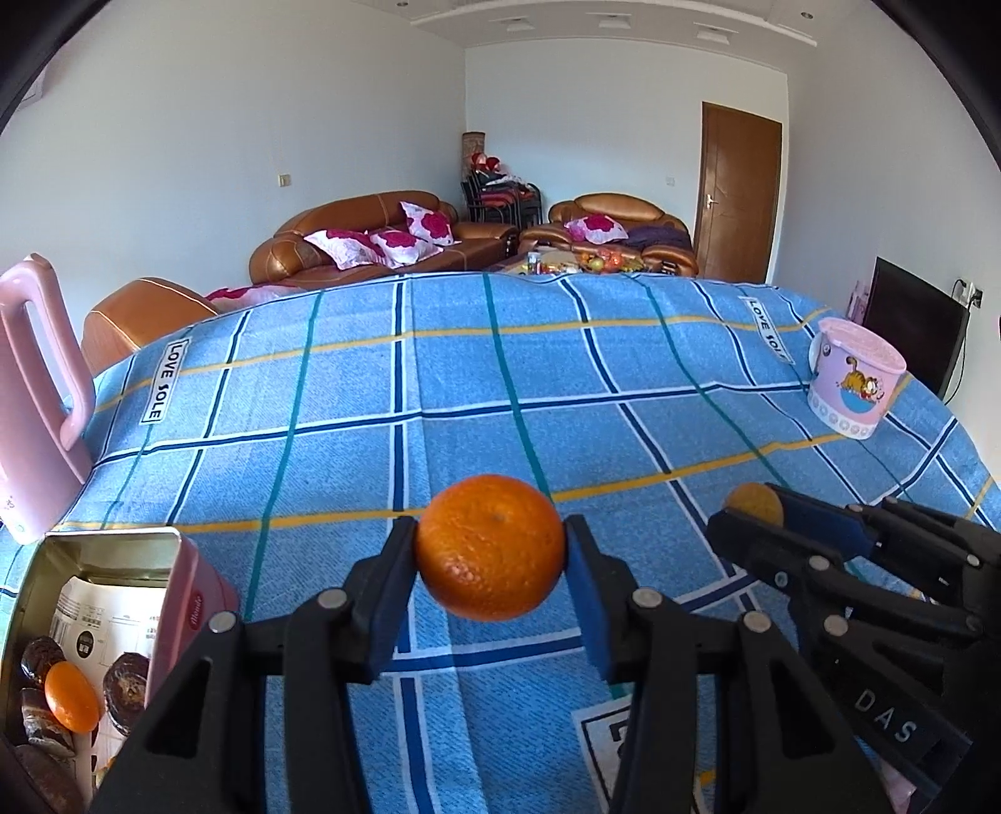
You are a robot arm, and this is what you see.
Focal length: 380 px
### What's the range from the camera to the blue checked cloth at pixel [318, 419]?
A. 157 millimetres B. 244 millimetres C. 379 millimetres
B

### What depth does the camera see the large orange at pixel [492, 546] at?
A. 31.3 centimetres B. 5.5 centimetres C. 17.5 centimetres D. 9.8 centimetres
D

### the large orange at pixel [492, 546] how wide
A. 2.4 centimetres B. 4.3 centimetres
B

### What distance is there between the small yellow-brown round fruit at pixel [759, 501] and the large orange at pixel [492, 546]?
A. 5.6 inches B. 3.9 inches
B

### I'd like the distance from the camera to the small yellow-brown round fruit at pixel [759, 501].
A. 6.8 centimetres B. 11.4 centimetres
B

